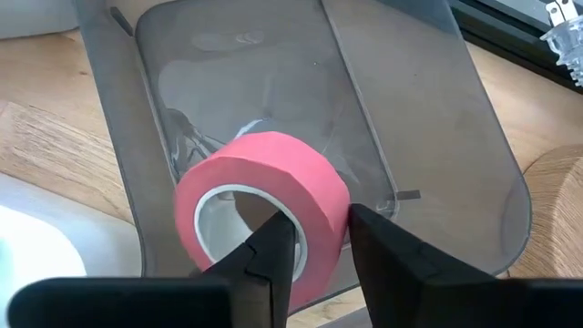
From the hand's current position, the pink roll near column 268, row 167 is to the left.
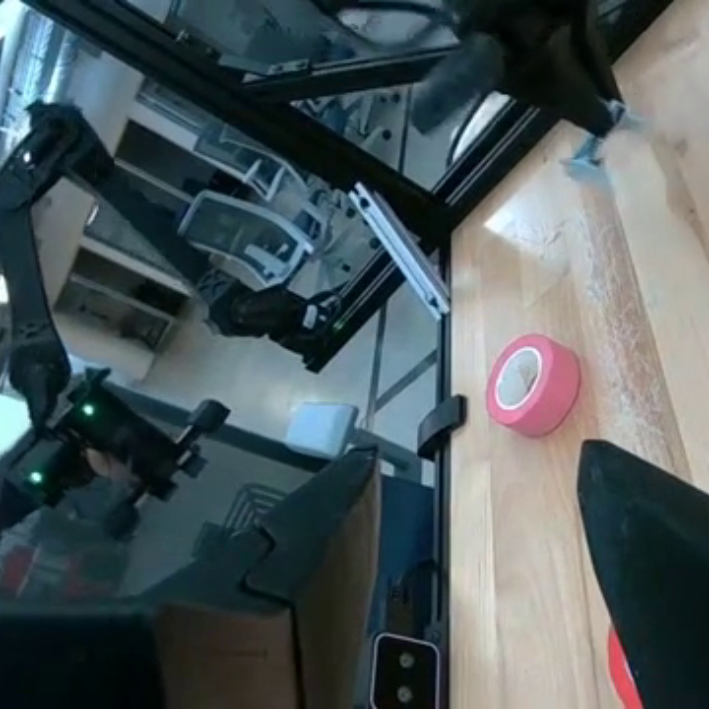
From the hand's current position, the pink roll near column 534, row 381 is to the right.
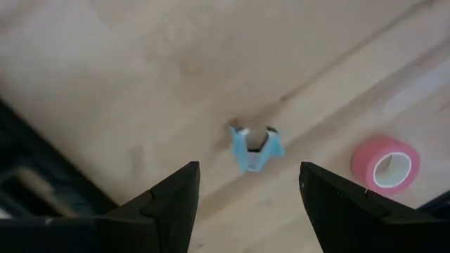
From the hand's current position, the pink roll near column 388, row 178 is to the right.
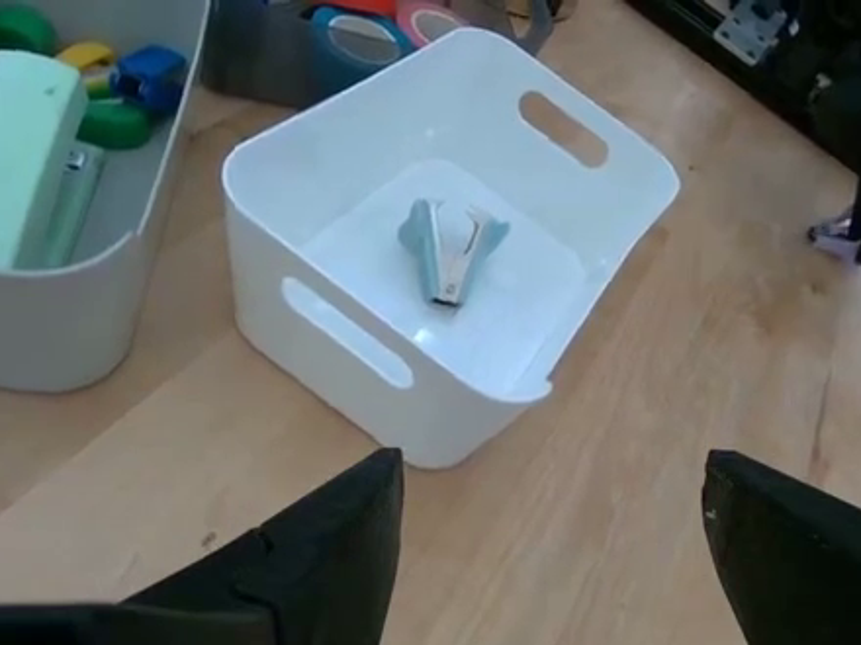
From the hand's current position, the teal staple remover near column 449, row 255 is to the left.
